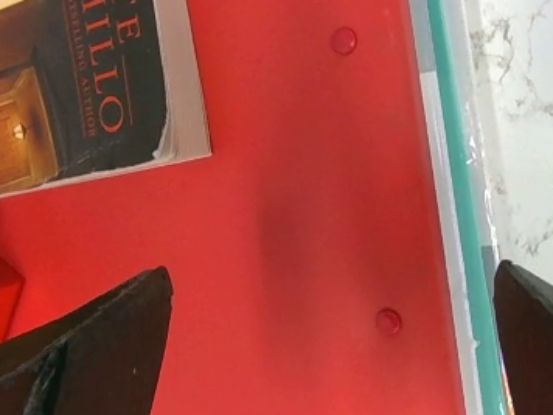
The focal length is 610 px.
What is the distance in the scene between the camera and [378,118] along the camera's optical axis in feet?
0.59

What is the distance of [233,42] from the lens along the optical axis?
20.3cm

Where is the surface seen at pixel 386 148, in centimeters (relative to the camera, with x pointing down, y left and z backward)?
(-1.8, -3.3, -18.0)

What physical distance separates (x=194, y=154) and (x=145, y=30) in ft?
0.14

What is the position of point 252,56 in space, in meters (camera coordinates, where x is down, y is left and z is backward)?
(-0.049, 0.007, -0.200)

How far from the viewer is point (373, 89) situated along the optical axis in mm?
179

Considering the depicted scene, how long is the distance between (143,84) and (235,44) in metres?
0.03

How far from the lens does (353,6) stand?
17.9 centimetres

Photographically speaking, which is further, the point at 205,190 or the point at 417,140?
the point at 205,190

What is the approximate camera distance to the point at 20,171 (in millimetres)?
237

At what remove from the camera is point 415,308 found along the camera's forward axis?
0.597 feet

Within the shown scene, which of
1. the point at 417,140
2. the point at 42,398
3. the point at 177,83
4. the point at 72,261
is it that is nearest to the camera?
the point at 42,398

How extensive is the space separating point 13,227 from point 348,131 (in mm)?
167

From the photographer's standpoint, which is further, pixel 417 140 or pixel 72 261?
pixel 72 261

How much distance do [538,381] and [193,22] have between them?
0.517 feet

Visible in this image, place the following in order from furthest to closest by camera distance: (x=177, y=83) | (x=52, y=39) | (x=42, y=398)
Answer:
1. (x=52, y=39)
2. (x=177, y=83)
3. (x=42, y=398)

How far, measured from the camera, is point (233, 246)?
0.703 feet

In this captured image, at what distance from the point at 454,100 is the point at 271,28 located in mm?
63

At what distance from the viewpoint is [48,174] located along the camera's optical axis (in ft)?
0.75

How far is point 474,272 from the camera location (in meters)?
0.18

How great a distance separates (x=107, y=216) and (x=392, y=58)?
0.13 metres

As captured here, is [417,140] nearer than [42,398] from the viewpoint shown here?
No

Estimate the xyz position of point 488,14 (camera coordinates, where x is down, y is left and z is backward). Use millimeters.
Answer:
(-68, -74, -207)
